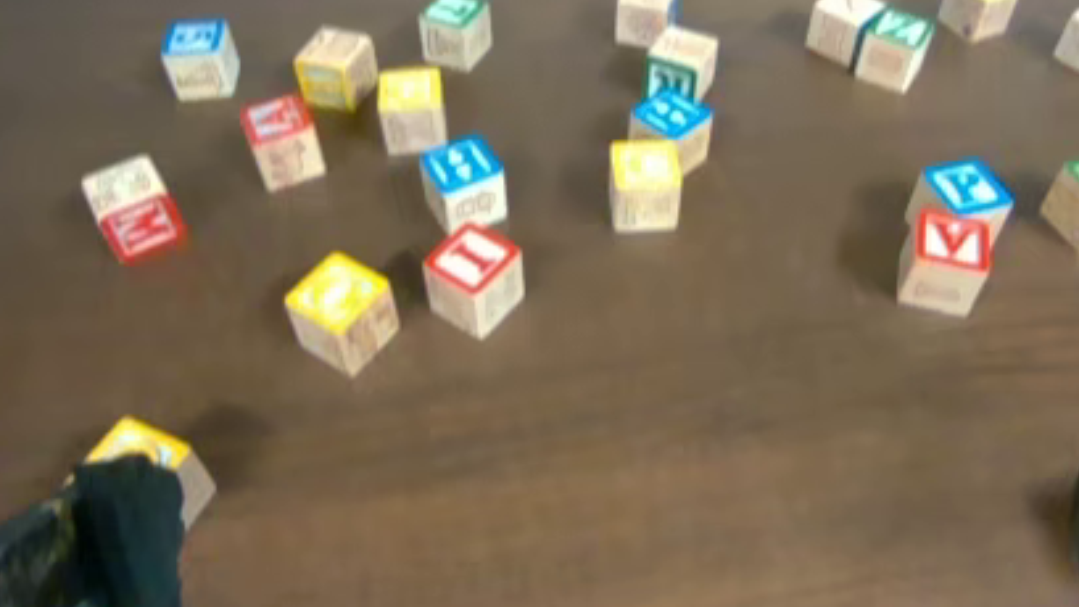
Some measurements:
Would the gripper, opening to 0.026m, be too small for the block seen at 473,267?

Yes.

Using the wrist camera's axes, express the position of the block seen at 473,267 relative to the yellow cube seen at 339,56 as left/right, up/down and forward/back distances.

Right: 0.08m / down: 0.10m / back: 0.09m.

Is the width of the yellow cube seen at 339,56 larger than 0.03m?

Yes.

